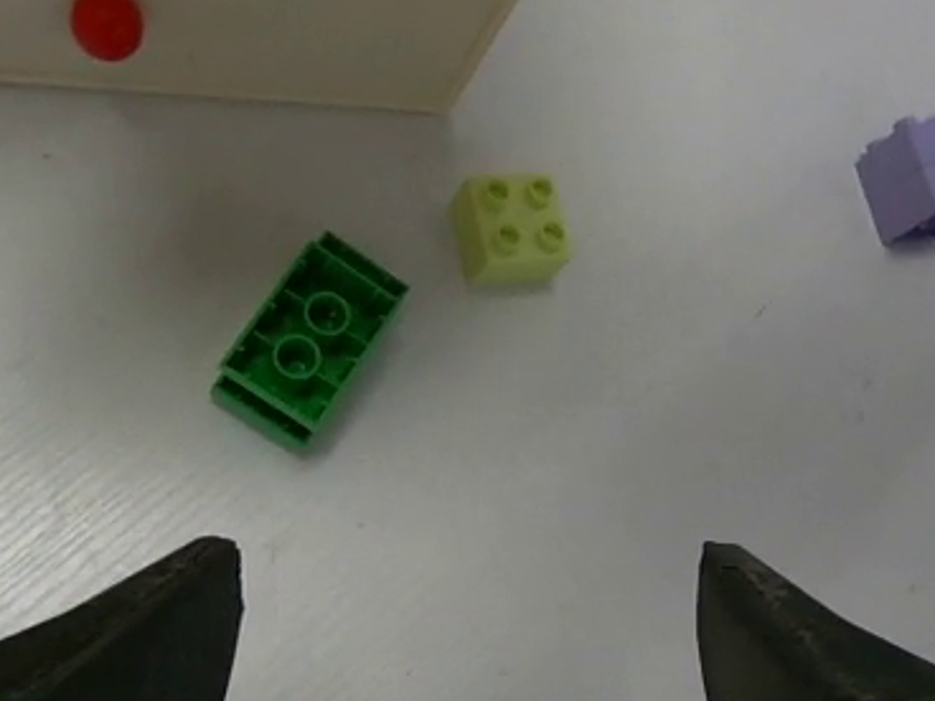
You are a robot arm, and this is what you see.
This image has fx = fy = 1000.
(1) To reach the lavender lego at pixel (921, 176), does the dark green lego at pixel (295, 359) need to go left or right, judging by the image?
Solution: right
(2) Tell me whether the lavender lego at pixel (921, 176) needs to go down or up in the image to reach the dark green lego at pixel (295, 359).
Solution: down
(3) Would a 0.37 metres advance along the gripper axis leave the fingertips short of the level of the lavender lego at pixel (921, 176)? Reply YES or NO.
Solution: NO.
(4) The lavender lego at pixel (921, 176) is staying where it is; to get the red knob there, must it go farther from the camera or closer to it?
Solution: farther
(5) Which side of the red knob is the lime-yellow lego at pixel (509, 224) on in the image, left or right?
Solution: right
